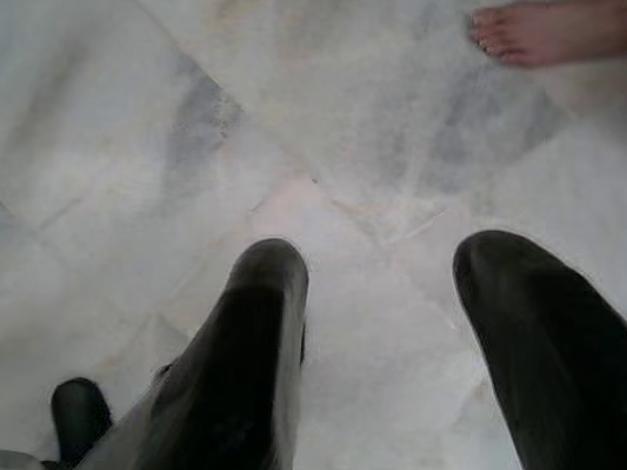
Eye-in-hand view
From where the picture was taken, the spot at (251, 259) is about 90 mm away.
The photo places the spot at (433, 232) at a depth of 639 mm.
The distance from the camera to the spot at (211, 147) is 651 mm.
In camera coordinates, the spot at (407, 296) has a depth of 632 mm.
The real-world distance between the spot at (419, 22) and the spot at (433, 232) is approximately 295 mm.
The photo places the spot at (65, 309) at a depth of 635 mm.
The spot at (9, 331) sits 634 mm from the camera.
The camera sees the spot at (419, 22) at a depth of 669 mm.
